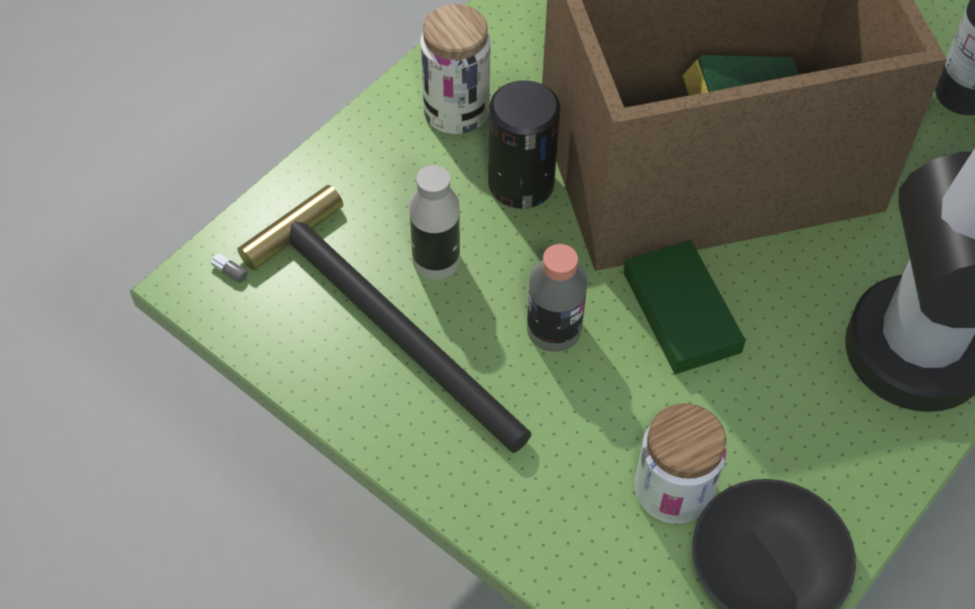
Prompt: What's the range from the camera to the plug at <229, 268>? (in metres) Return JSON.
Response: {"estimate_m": 1.38}

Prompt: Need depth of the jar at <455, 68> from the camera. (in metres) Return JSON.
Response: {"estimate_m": 1.40}

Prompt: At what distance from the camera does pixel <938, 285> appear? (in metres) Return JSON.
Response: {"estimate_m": 1.16}

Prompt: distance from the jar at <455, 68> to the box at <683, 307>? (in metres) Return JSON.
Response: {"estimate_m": 0.32}

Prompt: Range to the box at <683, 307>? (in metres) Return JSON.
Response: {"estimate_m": 1.35}

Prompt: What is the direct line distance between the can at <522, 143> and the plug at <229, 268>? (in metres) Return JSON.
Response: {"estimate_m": 0.30}

